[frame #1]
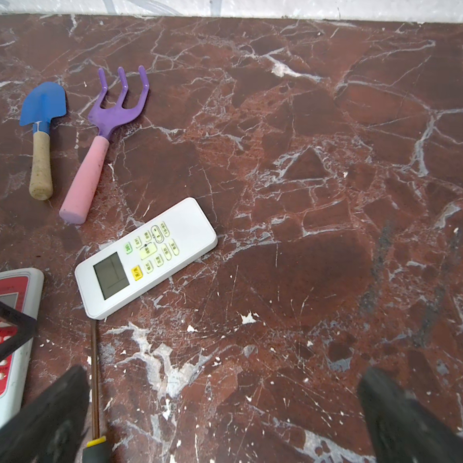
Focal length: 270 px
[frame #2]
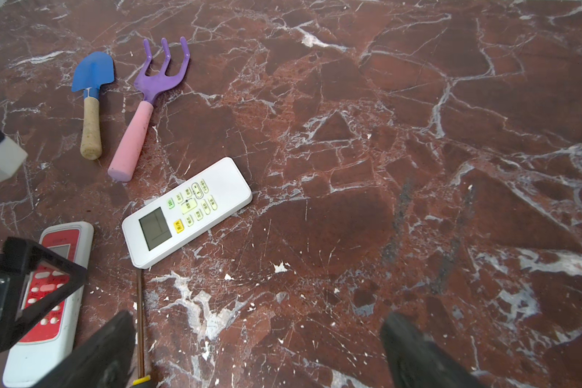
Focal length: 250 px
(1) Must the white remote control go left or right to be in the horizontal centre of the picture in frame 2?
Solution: Right.
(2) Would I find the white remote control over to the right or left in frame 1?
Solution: Left.
